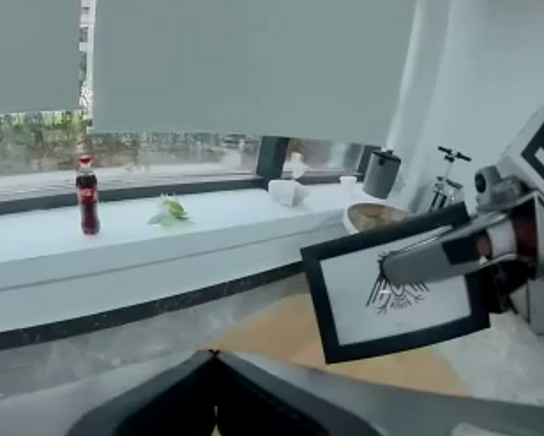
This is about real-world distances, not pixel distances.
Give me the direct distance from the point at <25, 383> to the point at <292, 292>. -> 117.4 cm
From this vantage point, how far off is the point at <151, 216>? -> 87.9 cm
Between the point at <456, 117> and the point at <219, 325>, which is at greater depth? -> the point at <456, 117>
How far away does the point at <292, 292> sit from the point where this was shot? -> 131.3 cm
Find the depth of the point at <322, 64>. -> 112.0 cm
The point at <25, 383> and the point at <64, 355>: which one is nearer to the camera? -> the point at <25, 383>
